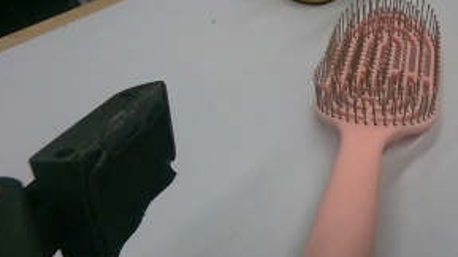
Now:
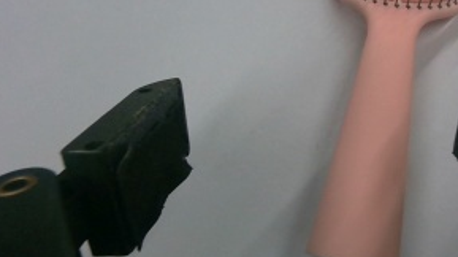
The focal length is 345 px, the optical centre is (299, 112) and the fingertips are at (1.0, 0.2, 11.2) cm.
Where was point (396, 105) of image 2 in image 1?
[363, 206]
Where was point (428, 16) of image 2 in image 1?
[394, 132]
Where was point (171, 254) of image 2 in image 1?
out of view
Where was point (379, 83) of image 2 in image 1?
[348, 186]
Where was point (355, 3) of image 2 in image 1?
[333, 122]
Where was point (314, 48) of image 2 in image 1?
[297, 161]
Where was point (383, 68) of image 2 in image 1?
[352, 174]
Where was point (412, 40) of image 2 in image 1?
[380, 150]
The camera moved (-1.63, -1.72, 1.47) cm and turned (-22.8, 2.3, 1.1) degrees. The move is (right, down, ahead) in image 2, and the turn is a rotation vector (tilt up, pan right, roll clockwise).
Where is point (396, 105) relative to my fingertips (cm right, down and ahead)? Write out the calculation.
Match in image 1: (363, 206)
Lens distortion: small
Corrected for the turn = (363, 206) rotated by (22.8, -2.3, -1.1) degrees = (348, 65)
Disparity in x = 348 - 396 = -48 px
Pixels from centre = 348 - 299 = 49 px
Depth = (focal length × move right - pixels from centre × move ahead) / disparity = (345 × (-1.63) - 49 × 1.47) / (-48) = (-562.35 - 72.03) / (-48) = -634.38 / (-48) = 13.2 cm
Right of the camera = (x - centre x) × depth / focal length = (396 - 299) × 13.2 / 345 = 3.7 cm
Down from the camera = (y - centre y) × depth / focal length = (105 - 112) × 13.2 / 345 = -0.3 cm
From the fingertips = (right, down, depth) - fingertips = (3.7, -0.3, 13.2) - (1.0, 0.2, 11.2) = (2.7, -0.5, 2.0) cm
Between the fingers? no
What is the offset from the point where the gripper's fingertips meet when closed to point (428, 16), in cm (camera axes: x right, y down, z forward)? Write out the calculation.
Match in image 1: (394, 132)
Lens distortion: small
Corrected for the turn = (394, 132) rotated by (22.8, -2.3, -1.1) degrees = (383, -11)
Disparity in x = 383 - 428 = -45 px
Pixels from centre = 383 - 299 = 84 px
Depth = (focal length × move right - pixels from centre × move ahead) / disparity = (345 × (-1.63) - 84 × 1.47) / (-45) = (-562.35 - 123.48) / (-45) = -685.83 / (-45) = 15.2 cm
Right of the camera = (x - centre x) × depth / focal length = (428 - 299) × 15.2 / 345 = 5.7 cm
Down from the camera = (y - centre y) × depth / focal length = (16 - 112) × 15.2 / 345 = -4.2 cm
From the fingertips = (right, down, depth) - fingertips = (5.7, -4.2, 15.2) - (1.0, 0.2, 11.2) = (4.7, -4.4, 4.0) cm
Between the fingers? no
